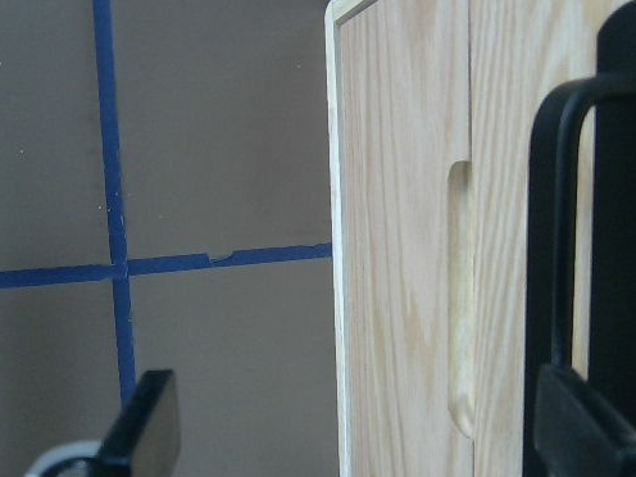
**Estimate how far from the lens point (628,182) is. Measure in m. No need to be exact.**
The camera is 0.17m from point (628,182).

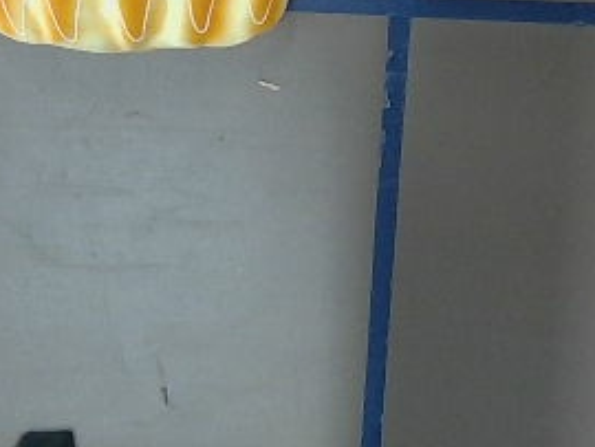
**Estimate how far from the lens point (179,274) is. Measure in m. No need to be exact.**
The camera is 0.49m from point (179,274).

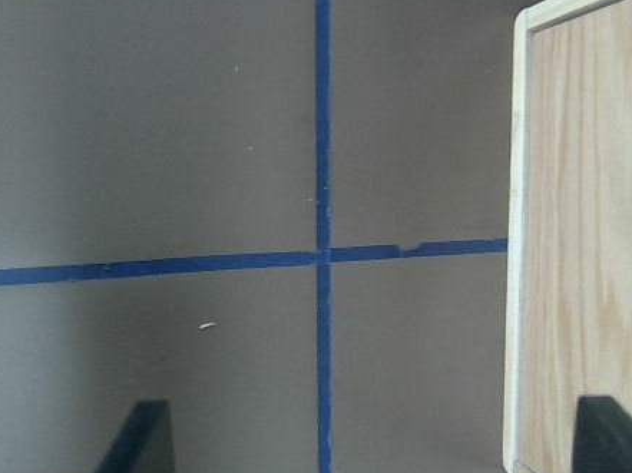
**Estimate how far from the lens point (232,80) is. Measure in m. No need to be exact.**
The camera is 0.42m from point (232,80).

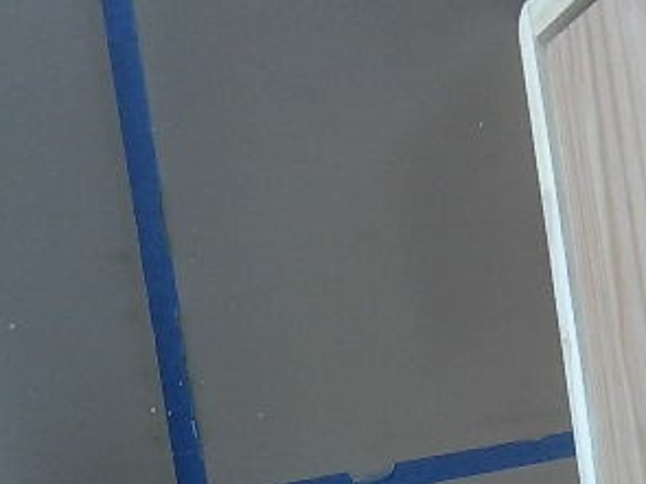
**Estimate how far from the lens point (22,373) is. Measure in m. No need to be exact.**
The camera is 0.35m from point (22,373).

